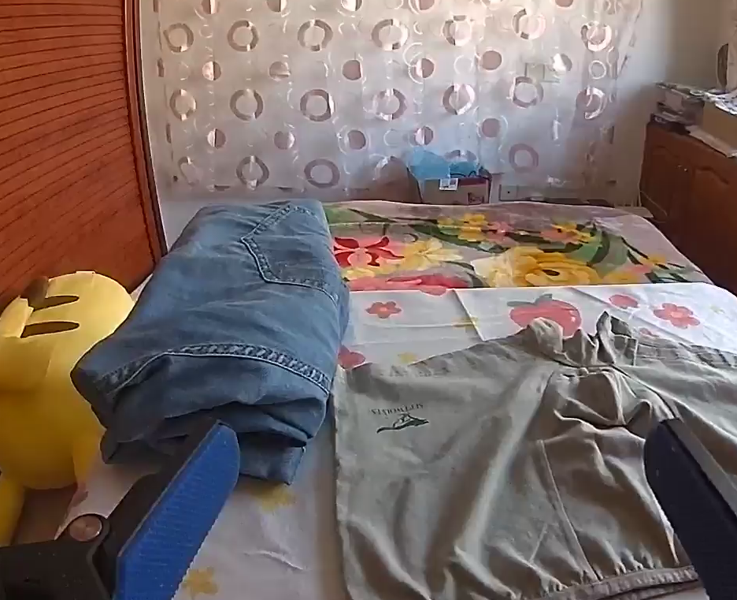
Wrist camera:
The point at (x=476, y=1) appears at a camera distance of 1.87 metres.
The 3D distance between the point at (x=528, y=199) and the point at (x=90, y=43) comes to 2.01 metres.
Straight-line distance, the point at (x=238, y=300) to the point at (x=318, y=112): 1.98 metres.
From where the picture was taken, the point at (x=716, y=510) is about 0.06 metres away.
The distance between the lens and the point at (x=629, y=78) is 1.99 metres.
